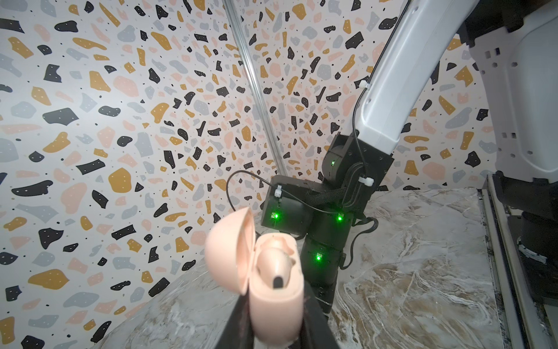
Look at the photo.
point (468, 70) camera depth - 0.53 m
point (181, 42) z distance from camera - 0.69 m
point (365, 169) observed depth - 0.23 m
point (285, 28) depth - 0.75 m
point (409, 173) distance to camera - 0.69 m
point (438, 39) distance from viewpoint - 0.21 m
